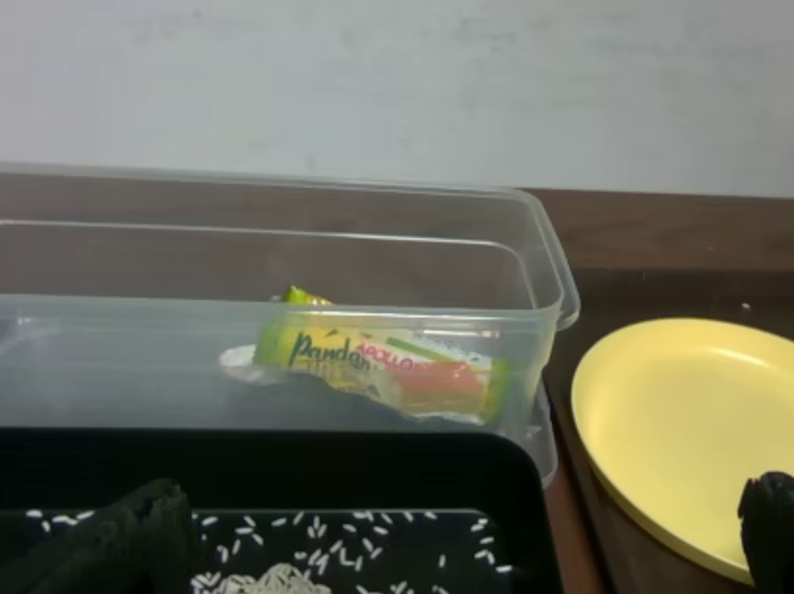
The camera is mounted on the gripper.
<question>Which direction and how far sideways to align the fingertips with the snack wrapper seen at (x=392, y=368)?</question>
<answer>Left by 3.0 cm.</answer>
<question>Going 40 cm along the direction the fingers point: short of the snack wrapper seen at (x=392, y=368) still? (Y/N)</question>
<answer>N.</answer>
